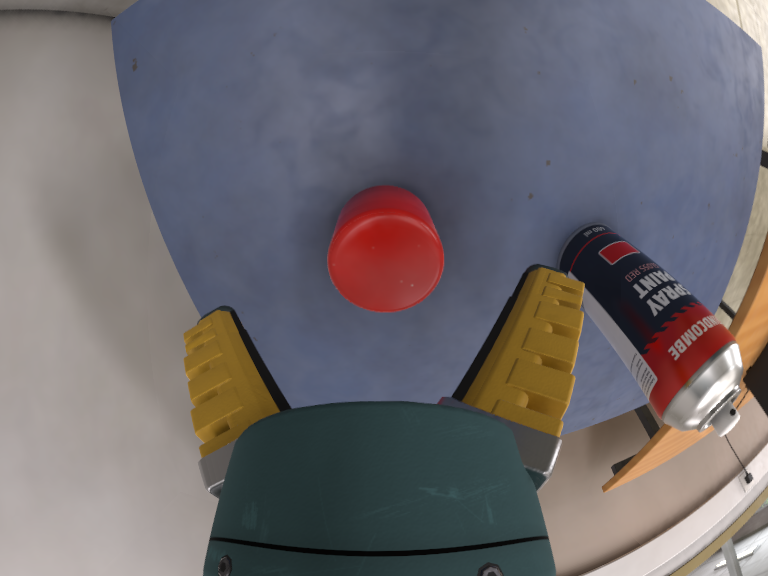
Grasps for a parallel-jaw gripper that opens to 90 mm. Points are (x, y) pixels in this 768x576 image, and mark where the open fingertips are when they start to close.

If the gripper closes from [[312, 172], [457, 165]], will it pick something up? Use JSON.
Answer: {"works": false, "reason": "slips"}

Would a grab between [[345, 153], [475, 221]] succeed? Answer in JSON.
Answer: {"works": false, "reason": "slips"}

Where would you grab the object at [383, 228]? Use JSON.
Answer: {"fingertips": [[316, 245], [452, 240]]}

